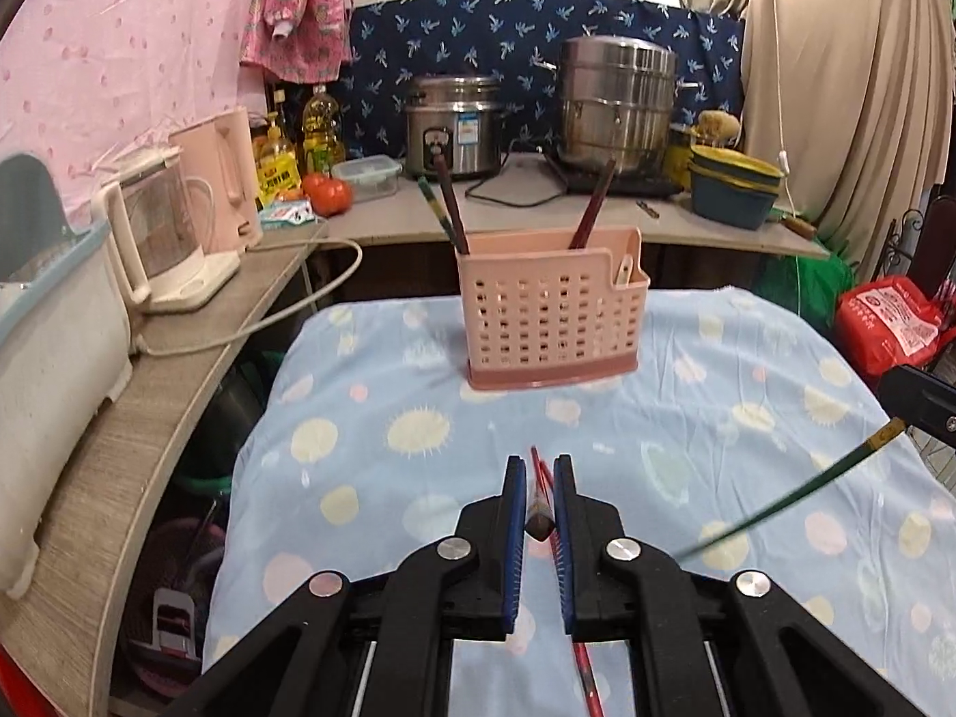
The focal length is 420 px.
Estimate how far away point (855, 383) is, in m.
0.436
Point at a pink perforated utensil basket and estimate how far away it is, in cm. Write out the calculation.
Location: (547, 317)
Edge pixels: (463, 313), (645, 301)
Size in the image = sqrt((645 - 463)^2 + (313 - 301)^2) = 182 px
Physical size ≈ 18.1 cm
Distance = focal length * physical size / size in the image = 420 * 18.1 / 182 = 41.8 cm
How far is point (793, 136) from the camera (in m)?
0.971
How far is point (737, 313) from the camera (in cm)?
51.5
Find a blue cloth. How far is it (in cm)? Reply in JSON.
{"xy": [369, 449], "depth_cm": 35.6}
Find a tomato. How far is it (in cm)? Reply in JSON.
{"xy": [331, 197], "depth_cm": 72.7}
